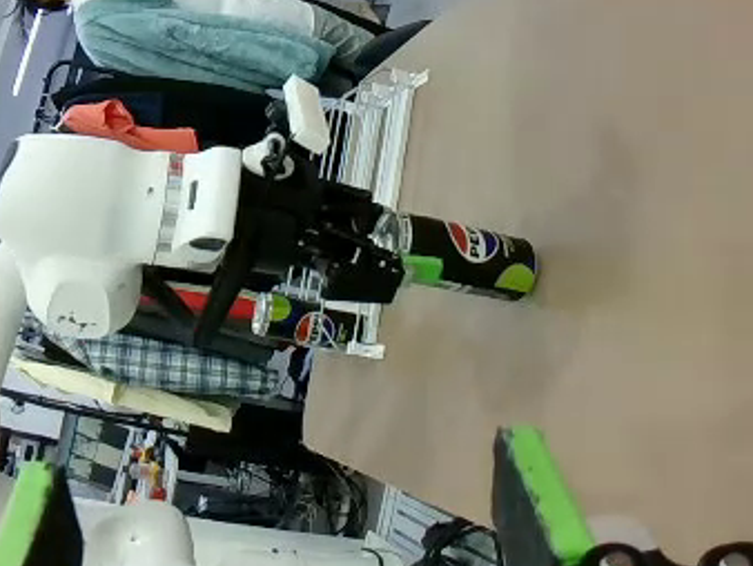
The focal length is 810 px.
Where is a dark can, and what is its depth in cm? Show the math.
Location: (462, 257)
Endpoints: (452, 288), (464, 227)
Size in pixels = √((464 − 452)² + (288 − 227)²) = 62 px
Physical size ≈ 5.2 cm
Distance = focal length × physical size ÷ size in pixels = 810 × 5.2 ÷ 62 = 67.9 cm
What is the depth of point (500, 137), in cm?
79.9
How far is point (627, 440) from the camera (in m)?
0.499
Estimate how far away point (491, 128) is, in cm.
81.8
